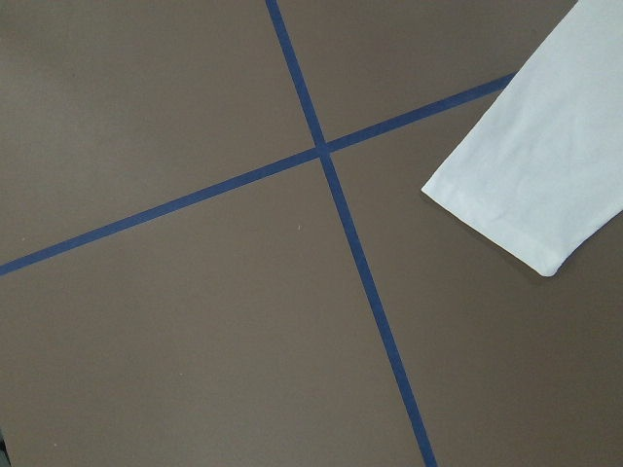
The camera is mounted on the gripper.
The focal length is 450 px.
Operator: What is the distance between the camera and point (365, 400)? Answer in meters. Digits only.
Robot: 0.399
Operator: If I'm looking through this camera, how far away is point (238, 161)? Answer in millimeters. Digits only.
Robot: 423
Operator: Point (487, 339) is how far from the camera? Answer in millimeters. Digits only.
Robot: 386
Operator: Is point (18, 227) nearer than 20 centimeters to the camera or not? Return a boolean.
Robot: False
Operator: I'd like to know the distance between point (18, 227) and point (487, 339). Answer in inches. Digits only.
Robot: 18.1
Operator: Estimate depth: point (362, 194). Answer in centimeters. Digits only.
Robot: 40.5
